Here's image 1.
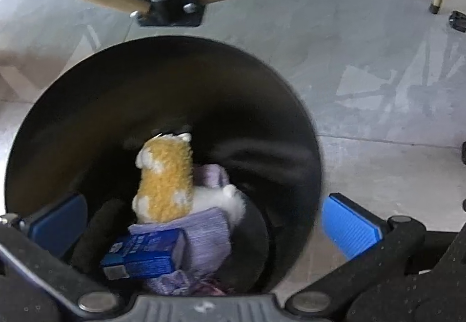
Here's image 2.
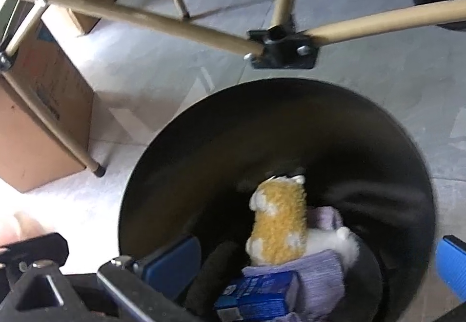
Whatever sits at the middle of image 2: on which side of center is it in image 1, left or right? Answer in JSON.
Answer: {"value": "left"}
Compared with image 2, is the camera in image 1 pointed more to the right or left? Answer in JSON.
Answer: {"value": "right"}
